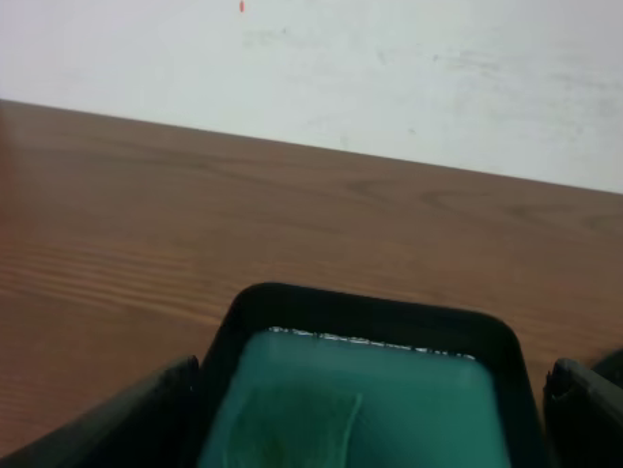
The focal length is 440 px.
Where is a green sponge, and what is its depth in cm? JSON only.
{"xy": [295, 419], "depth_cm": 24.6}
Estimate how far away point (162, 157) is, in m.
0.527
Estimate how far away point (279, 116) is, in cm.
58.7
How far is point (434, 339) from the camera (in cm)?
31.9
